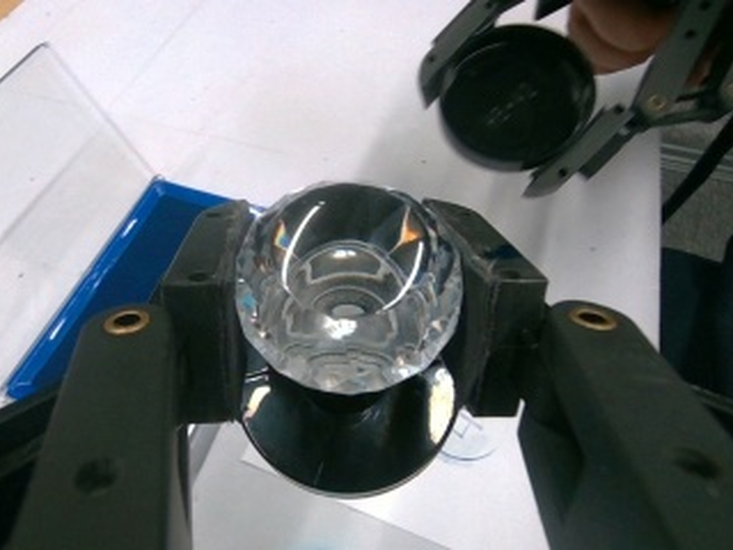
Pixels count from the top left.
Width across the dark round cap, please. approx. 48 mm
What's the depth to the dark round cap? approx. 180 mm
